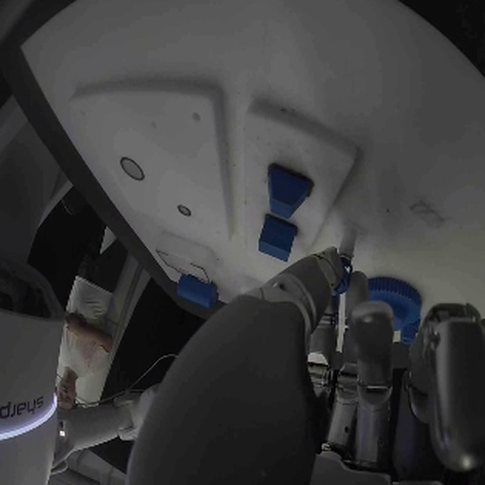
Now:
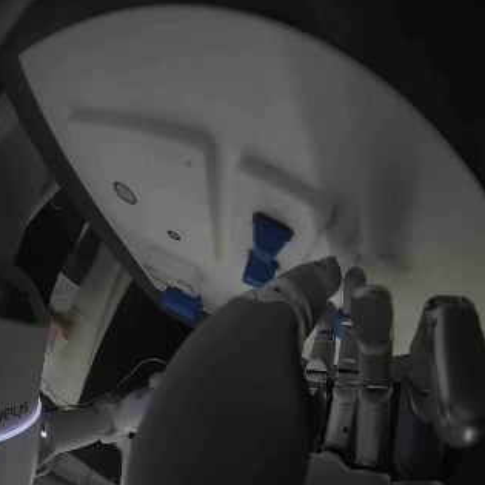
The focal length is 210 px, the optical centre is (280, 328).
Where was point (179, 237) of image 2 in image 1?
[190, 213]
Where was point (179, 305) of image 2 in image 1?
[194, 294]
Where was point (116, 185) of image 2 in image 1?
[122, 161]
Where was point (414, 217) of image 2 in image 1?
[447, 157]
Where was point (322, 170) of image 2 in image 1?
[342, 107]
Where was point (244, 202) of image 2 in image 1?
[257, 153]
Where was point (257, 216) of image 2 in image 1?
[273, 167]
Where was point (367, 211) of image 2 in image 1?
[394, 153]
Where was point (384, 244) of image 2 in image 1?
[414, 193]
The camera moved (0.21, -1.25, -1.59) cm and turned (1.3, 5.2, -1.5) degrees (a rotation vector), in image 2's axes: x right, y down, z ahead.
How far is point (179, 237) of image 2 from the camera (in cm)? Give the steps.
In image 1: (190, 213)
Lens distortion: too large to triangulate
Depth: about 16.7 cm
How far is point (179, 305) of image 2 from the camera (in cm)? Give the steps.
In image 1: (194, 294)
Lens distortion: too large to triangulate
Depth: about 32.0 cm
